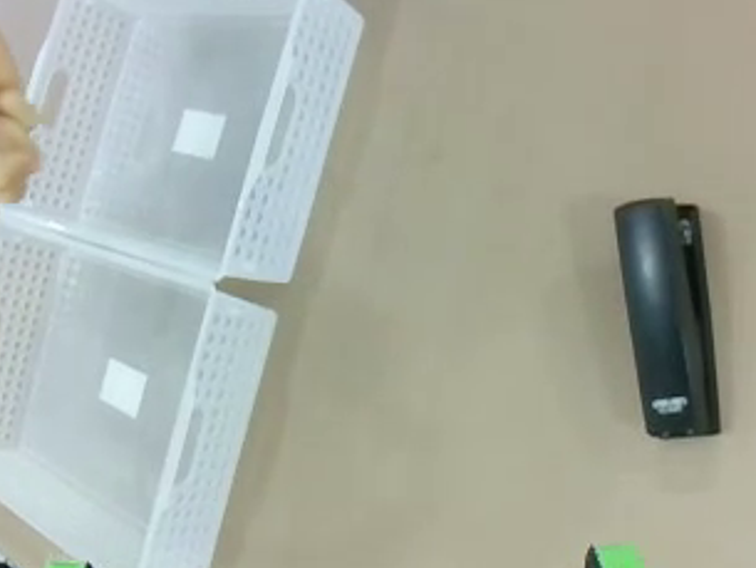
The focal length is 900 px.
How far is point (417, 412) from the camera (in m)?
0.533
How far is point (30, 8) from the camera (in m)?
0.894
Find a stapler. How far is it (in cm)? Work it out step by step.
Position in the image: (668, 316)
Endpoints: (655, 200), (681, 437)
Size in the image = √((681 − 655)² + (437 − 200)²) = 238 px
Actual size ≈ 11.3 cm
Depth = focal length × actual size / size in the image = 900 × 11.3 / 238 = 42.7 cm
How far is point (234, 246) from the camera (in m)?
0.554
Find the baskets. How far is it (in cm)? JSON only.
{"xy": [184, 455], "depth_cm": 56.2}
